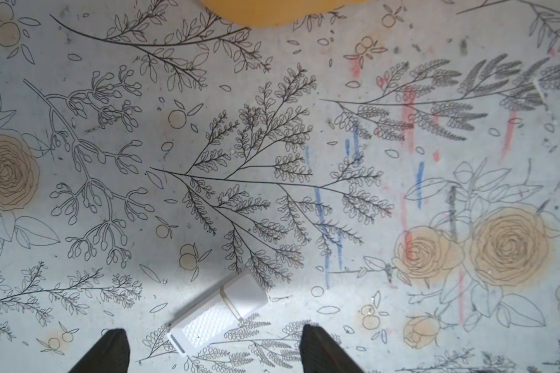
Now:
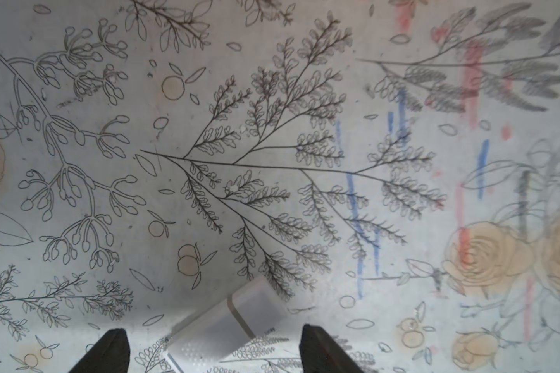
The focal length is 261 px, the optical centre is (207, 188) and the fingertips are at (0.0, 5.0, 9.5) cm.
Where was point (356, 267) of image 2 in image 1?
[324, 262]
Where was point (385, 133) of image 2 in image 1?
[343, 156]
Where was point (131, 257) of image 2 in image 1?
[141, 255]
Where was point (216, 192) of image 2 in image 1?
[211, 202]
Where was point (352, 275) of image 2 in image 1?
[320, 269]
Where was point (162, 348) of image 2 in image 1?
[166, 331]
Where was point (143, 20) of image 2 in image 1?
[155, 67]
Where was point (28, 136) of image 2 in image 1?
[60, 156]
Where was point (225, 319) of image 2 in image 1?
[218, 306]
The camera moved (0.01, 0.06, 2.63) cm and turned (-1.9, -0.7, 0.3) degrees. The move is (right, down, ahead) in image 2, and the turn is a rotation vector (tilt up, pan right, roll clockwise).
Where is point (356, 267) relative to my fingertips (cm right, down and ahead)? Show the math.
Match in image 1: (324, 262)
Lens distortion: small
Without the rotation = (324, 262) rotated by (1.9, 0.7, -0.3) degrees = (327, 252)
Shift in x = 327 - 356 = -29 px
Pixels from centre = 327 - 207 = 120 px
Depth = (focal length × move right - pixels from centre × move ahead) / shift = (261 × 0.01 - 120 × 2.63) / (-29) = (2.61 - 315.6) / (-29) = -312.99 / (-29) = 10.8 cm
Right of the camera ≈ 6.2 cm
Down from the camera ≈ 3.0 cm
From the fingertips = (right, down, depth) - fingertips = (6.2, 3.0, 10.8) - (0.0, 5.0, 9.5) = (6.2, -2.0, 1.3) cm
Between the fingers? no
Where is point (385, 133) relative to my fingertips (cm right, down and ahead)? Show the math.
Match in image 1: (343, 156)
Lens distortion: small
Without the rotation = (343, 156) rotated by (1.9, 0.7, -0.3) degrees = (348, 146)
Shift in x = 348 - 385 = -37 px
Pixels from centre = 348 - 207 = 141 px
Depth = (focal length × move right - pixels from centre × move ahead) / shift = (261 × 0.01 - 141 × 2.63) / (-37) = (2.61 - 370.83) / (-37) = -368.22 / (-37) = 10.0 cm
Right of the camera = (x - centre x) × depth / focal length = (385 - 207) × 10.0 / 261 = 6.8 cm
Down from the camera = (y - centre y) × depth / focal length = (133 - 188) × 10.0 / 261 = -2.1 cm
From the fingertips = (right, down, depth) - fingertips = (6.8, -2.1, 10.0) - (0.0, 5.0, 9.5) = (6.8, -7.1, 0.5) cm
Between the fingers? no
